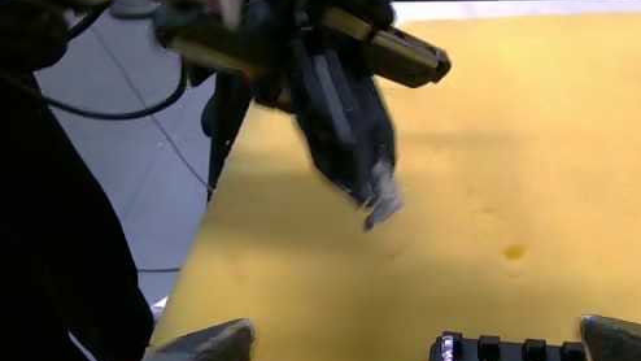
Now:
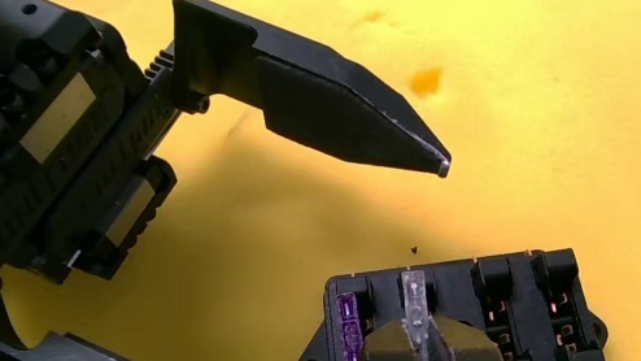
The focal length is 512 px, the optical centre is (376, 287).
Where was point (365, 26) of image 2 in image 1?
[481, 215]
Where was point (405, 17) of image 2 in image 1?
[507, 213]
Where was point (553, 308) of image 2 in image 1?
out of view
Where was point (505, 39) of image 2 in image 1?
[570, 236]
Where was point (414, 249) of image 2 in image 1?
hidden
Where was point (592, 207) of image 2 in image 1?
hidden
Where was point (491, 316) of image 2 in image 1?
out of view
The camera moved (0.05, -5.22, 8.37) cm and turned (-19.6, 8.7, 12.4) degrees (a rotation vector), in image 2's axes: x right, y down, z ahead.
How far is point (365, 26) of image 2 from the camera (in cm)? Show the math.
Match in image 1: (481, 215)
Lens distortion: small
With the camera's turn undone = (481, 215) rotated by (19.6, -8.7, -12.4) degrees = (370, 8)
Shift in y = 8 - 26 = -18 px
Pixels from centre = 8 - 287 = -279 px
Depth = (focal length * move down - pixels from centre * move ahead) / shift = (512 * (-5.22) - (-279) * 8.37) / (-18) = (-2672.64 - (-2335.23)) / (-18) = -337.41 / (-18) = 18.7 cm
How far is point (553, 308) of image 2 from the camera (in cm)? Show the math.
Match in image 1: out of view, so can't triangulate
Estimated depth ≈ 12.6 cm
